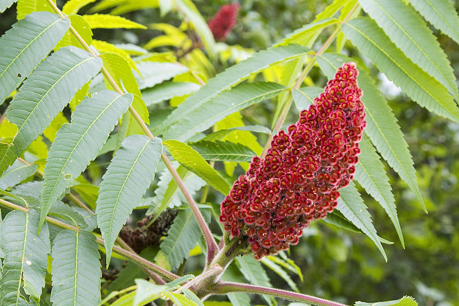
From where the camera stands, is the green leaflet at (x=380, y=123) or the dark green leaf at (x=80, y=142) closer? Answer in JSON.
Answer: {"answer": "dark green leaf"}
camera to point (x=437, y=105) distance pls
[millimeters] A rough figure will do. Answer in JSON.
Answer: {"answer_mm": 449}
Compute the depth of point (x=72, y=156) in camera coordinates. [millimeters] A rough figure will do. Answer in JSON.
Answer: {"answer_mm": 380}
camera to point (x=28, y=246) distance pls
[millimeters] A rough figure will do. Answer in JSON.
Answer: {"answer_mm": 377}
What depth would a depth sensor at the camera report for point (x=298, y=156)? [millimeters] A rough figure will do. Answer in JSON.
Answer: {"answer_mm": 401}
From the green leaflet at (x=380, y=123), how far is the dark green leaf at (x=80, y=142)? [millimeters] A rough figure will do. Answer in JSON.
Answer: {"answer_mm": 195}
What distance separates point (x=298, y=156) from point (x=437, y=105)? [millimeters] A rough figure will do. Answer in JSON.
Answer: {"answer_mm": 114}
